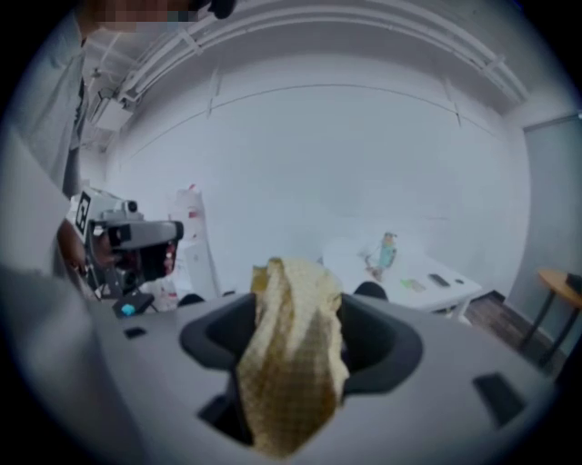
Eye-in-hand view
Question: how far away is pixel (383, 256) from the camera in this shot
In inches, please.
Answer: 31.8 in

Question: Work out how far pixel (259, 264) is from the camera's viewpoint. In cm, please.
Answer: 117.6 cm

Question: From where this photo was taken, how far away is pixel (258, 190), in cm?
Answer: 106.9 cm

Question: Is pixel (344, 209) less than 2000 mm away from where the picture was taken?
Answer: Yes

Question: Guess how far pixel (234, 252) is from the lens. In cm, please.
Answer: 120.2 cm

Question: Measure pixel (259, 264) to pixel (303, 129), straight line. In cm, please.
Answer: 118.5 cm

